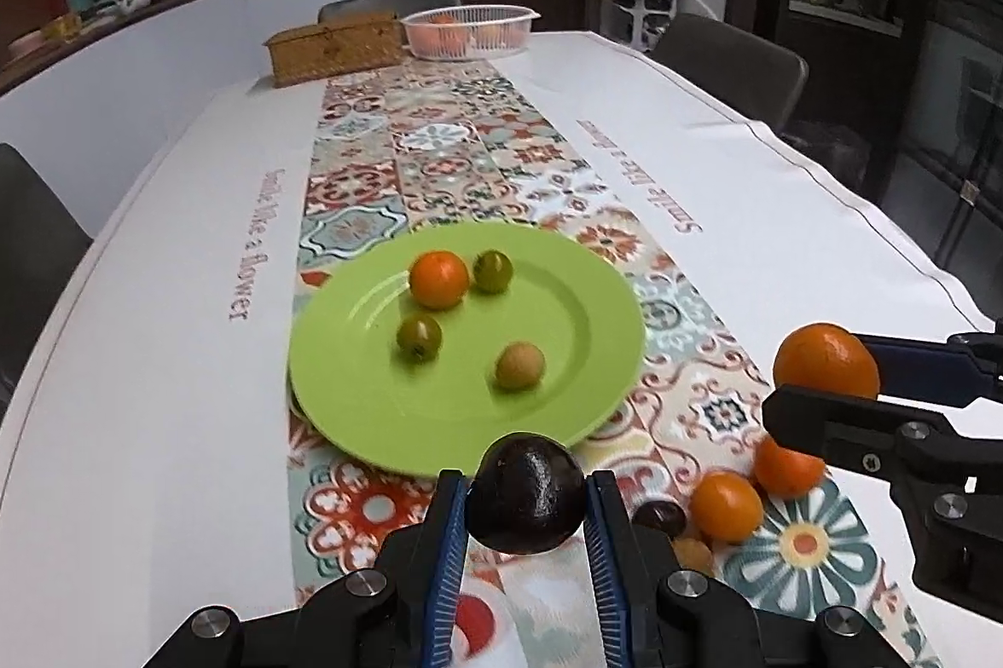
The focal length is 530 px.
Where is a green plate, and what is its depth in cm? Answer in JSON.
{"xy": [396, 413], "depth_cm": 28.4}
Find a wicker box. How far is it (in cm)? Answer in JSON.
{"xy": [349, 44], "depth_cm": 81.1}
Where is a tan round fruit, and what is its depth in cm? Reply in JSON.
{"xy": [519, 367], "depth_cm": 28.7}
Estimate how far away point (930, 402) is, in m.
0.123
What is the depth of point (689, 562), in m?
0.203
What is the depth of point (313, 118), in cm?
66.9
